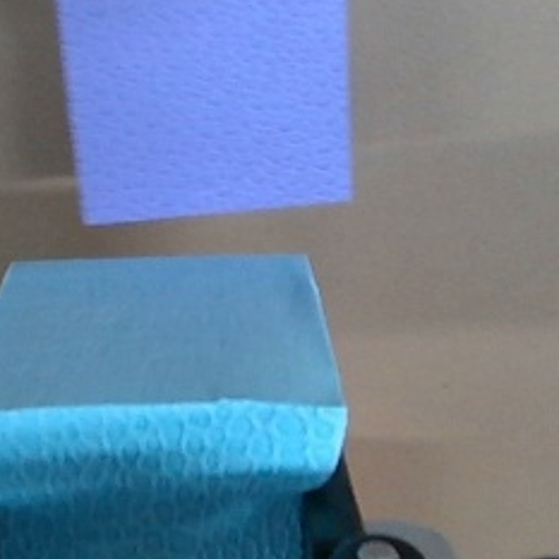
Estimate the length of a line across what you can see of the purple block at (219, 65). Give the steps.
Actual size ~ 5.9 cm
Opposite edges: (65, 80), (347, 54)
Apparent size = sqrt((347 - 65)**2 + (80 - 54)**2) = 283 px
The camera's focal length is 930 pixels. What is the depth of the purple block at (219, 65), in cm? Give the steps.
Distance from the camera = focal length * actual size / apparent size = 930 * 5.9 / 283 = 19.4 cm
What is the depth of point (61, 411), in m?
0.133
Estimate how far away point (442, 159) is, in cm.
26.8
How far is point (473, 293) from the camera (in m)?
0.282
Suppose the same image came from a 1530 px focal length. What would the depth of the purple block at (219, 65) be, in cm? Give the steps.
Distance from the camera = focal length * actual size / apparent size = 1530 * 5.9 / 283 = 31.9 cm
